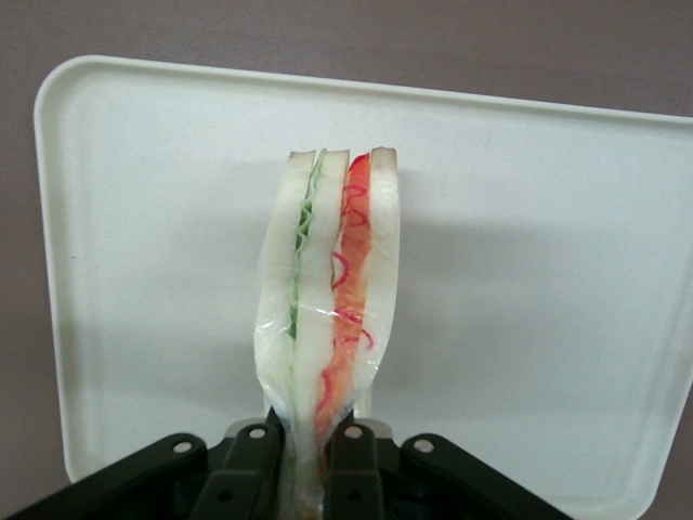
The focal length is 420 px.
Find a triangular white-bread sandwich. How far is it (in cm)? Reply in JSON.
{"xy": [330, 249], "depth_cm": 13.9}
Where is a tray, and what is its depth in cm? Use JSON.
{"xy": [539, 351], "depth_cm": 25.9}
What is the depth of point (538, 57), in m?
0.22
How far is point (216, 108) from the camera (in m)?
0.22
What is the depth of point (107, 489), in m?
0.09
